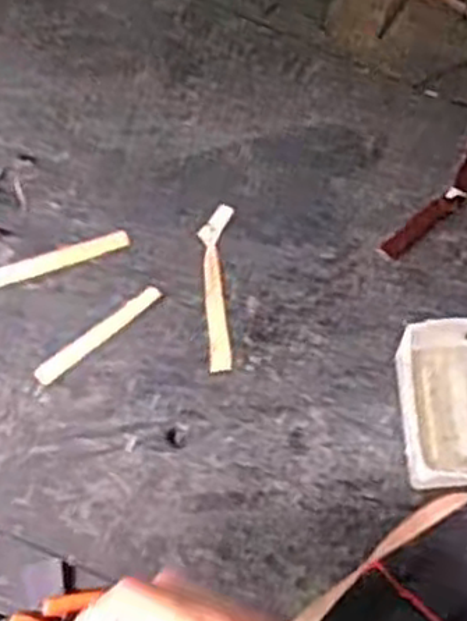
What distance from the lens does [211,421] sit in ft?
2.058

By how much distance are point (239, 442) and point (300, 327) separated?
0.296 feet

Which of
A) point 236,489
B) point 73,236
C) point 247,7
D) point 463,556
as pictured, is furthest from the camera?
point 247,7

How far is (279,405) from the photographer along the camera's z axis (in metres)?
0.630

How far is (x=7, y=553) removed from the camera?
0.608 meters

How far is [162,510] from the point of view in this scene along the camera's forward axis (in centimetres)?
60.9

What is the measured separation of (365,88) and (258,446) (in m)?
0.297

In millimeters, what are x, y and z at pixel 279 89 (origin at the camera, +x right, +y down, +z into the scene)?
(36, -170, 735)

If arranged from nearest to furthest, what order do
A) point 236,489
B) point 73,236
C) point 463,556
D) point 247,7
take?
point 463,556 < point 236,489 < point 73,236 < point 247,7

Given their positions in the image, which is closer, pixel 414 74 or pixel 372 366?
pixel 372 366

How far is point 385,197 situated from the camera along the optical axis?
2.256 ft

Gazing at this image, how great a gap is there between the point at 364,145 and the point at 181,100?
14.3 centimetres

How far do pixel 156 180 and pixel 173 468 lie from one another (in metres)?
0.215

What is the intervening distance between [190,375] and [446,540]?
0.706 feet

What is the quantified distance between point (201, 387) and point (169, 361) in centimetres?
2.9

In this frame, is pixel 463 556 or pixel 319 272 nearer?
pixel 463 556

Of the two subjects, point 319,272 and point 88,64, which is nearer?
point 319,272

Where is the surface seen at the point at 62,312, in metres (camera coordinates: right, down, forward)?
(-0.117, 0.002, 0.661)

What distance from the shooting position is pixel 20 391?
25.05 inches

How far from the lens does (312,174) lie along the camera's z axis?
2.297ft

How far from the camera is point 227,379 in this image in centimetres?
63.7

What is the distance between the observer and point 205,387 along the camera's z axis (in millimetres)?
635

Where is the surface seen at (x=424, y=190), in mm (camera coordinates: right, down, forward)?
(139, -87, 685)
